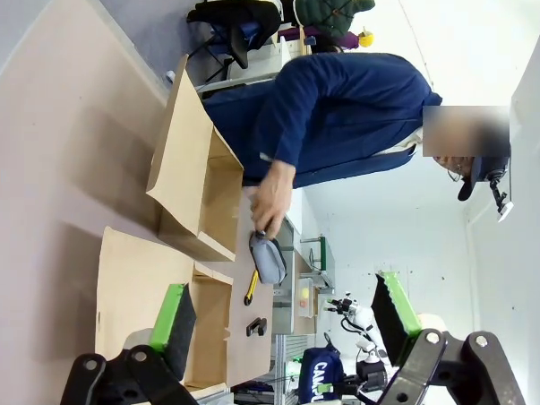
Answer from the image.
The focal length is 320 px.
Tell me which of point (323,155) and point (32,236) sits nearer to the lens.
Answer:
Point (32,236)
ok so the yellow utility knife at (252,287) and point (224,271), which one is further away from the camera in this shot
Answer:
The yellow utility knife at (252,287)
For this image, determine the depth of point (391,140).
Answer:
0.834 meters
Looking at this photo, what's the depth of point (0,312)?
Answer:
0.254 meters
What's the z-distance of the black stapler at (255,325) from the camera?
Answer:
1.032 meters
If you measured straight from point (323,155) to the black stapler at (255,325) with a ruler, what would you get?
Answer:
0.594 meters
Compute the depth of point (428,279) in camera coordinates.
Answer:
3.116 meters
